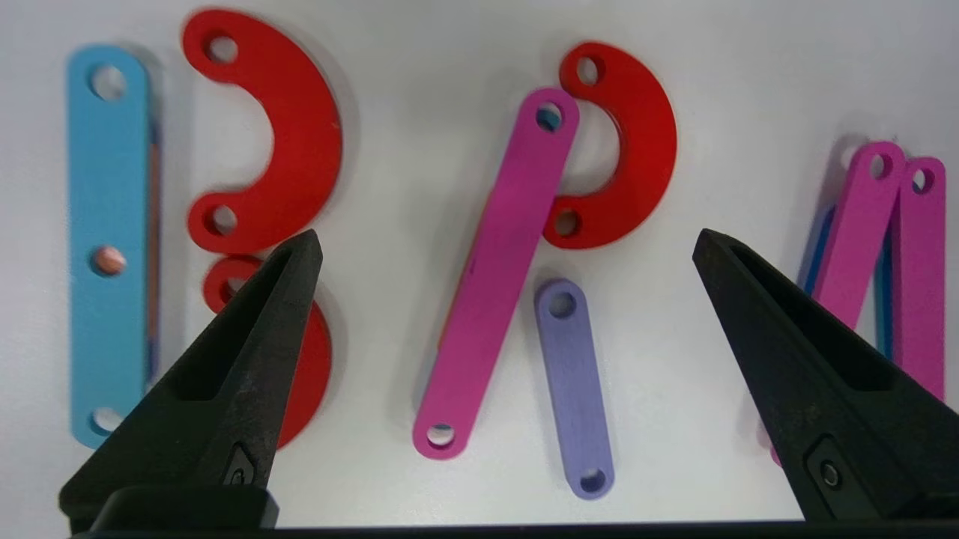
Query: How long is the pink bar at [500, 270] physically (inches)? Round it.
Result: 5in.
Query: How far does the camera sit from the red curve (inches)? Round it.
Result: That's 6in.
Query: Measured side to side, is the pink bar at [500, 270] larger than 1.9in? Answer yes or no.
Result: No
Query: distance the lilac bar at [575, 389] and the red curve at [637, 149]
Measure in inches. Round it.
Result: It comes to 3in.
